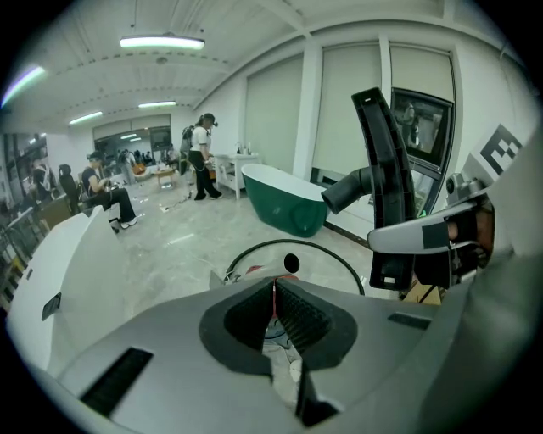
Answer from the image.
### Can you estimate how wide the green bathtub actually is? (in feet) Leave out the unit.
3

